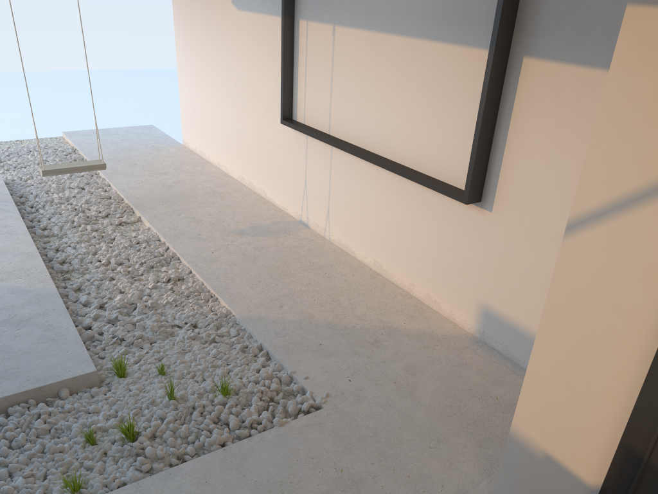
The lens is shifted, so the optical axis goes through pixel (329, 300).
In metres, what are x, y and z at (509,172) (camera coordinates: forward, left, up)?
(2.76, -0.88, 0.62)

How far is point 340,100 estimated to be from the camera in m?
3.74

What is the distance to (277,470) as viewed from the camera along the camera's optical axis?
227 cm

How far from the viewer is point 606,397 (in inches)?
65.2

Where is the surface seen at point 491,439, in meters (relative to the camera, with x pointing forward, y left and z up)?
(2.49, -0.72, -0.61)

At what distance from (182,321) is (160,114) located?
8.85 meters

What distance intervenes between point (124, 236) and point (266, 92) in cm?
161

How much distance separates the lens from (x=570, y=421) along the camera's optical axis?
5.86ft

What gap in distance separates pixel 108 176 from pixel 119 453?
370cm

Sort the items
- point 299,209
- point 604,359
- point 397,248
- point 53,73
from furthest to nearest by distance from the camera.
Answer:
point 53,73 > point 299,209 > point 397,248 > point 604,359

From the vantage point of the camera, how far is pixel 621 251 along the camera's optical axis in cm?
151

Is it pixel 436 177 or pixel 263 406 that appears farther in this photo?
pixel 436 177

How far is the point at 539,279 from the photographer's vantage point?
276cm

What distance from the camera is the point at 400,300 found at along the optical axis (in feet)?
11.7

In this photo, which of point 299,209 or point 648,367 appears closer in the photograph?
point 648,367

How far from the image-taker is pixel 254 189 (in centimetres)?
519

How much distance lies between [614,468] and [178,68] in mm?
5810

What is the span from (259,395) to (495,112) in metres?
1.75

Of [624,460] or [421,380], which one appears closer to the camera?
[624,460]

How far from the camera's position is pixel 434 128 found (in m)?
3.09

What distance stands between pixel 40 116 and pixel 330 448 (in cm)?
1018

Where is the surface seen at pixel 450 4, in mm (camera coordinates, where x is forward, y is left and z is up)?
(2800, -598, 1462)

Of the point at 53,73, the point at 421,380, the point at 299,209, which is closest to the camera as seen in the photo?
the point at 421,380
